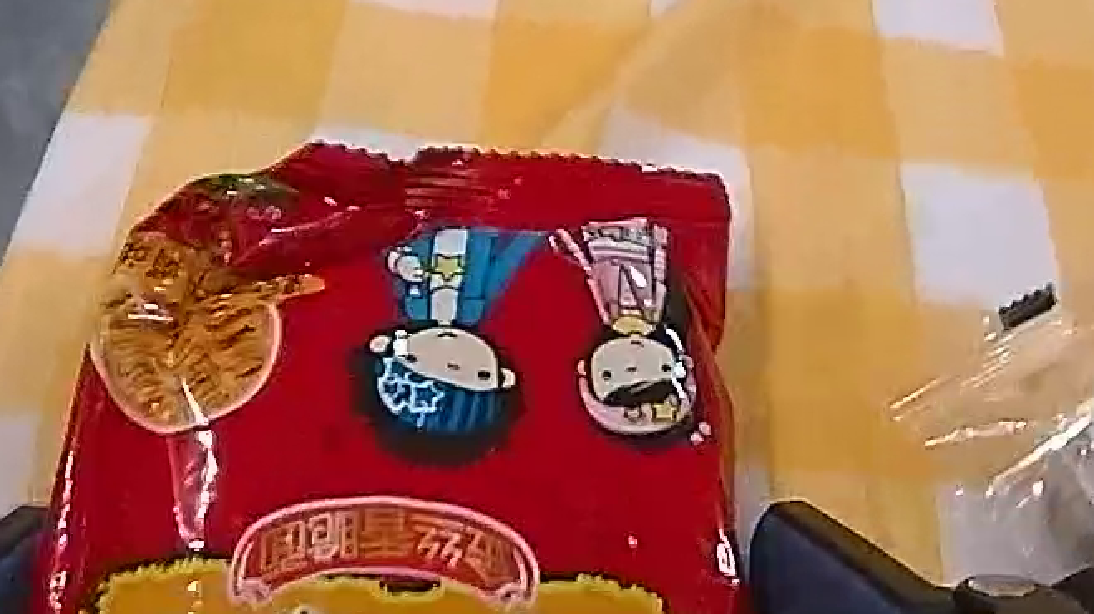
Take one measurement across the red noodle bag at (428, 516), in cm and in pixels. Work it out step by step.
True span ~ 7.7 cm
Opposite edges: (48, 528), (728, 507)
Span in the image = sqrt((728 - 48)**2 + (528 - 507)**2) = 680 px
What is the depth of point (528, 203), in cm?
16.1
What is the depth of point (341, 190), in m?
0.16
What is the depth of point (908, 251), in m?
0.19
